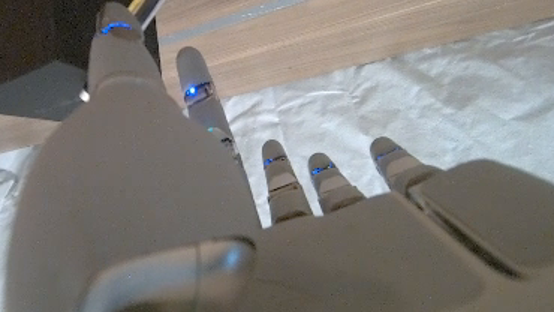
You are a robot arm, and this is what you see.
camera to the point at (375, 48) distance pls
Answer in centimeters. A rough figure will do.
Close to 48cm.

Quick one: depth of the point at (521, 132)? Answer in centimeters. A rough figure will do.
Estimated at 50cm.

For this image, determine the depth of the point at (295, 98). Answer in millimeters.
It's roughly 554mm from the lens.

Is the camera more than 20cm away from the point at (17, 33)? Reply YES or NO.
NO

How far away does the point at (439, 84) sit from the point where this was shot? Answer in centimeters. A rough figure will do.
I'd say 52cm.

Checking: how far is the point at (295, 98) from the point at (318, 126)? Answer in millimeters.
roughly 56mm

